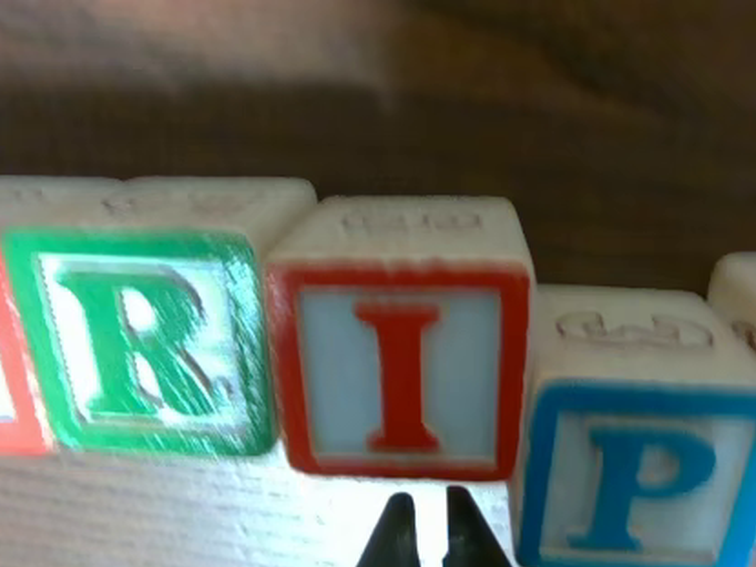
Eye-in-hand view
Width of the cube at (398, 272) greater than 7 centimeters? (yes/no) No
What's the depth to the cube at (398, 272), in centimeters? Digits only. 6.3
